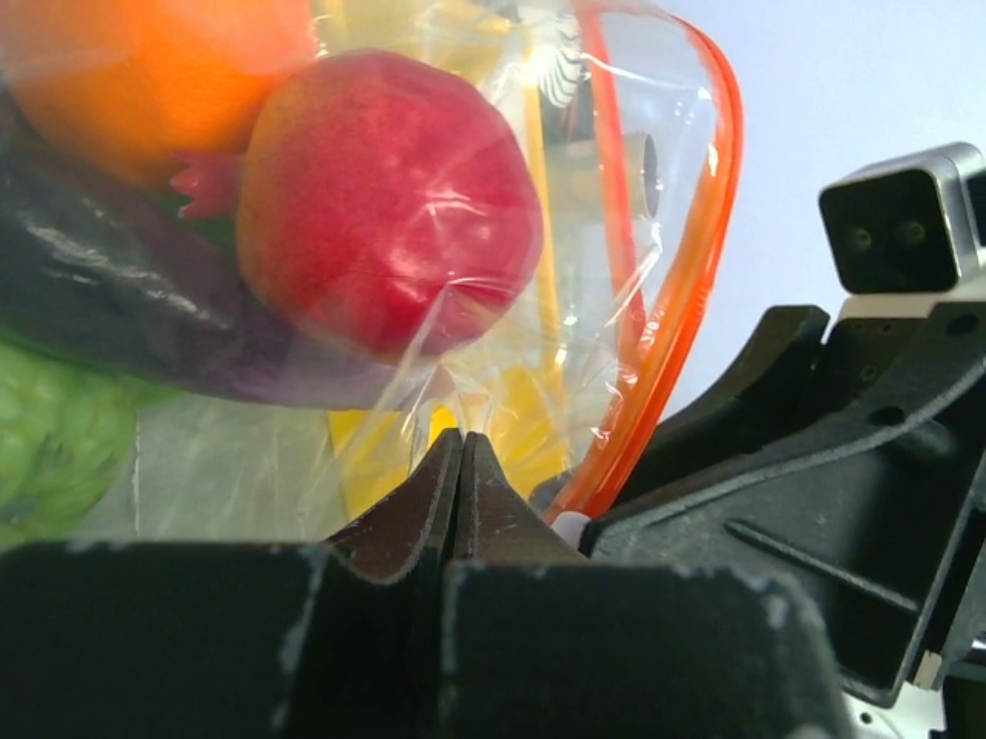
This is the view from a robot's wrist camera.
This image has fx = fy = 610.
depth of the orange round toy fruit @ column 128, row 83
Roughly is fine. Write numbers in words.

One hundred forty-five millimetres

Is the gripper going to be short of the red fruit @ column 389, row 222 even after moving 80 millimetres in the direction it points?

No

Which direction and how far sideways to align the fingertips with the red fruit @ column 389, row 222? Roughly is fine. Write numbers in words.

Left by eighteen millimetres

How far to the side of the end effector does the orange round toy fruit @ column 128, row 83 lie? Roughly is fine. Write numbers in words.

Left by eighty-three millimetres

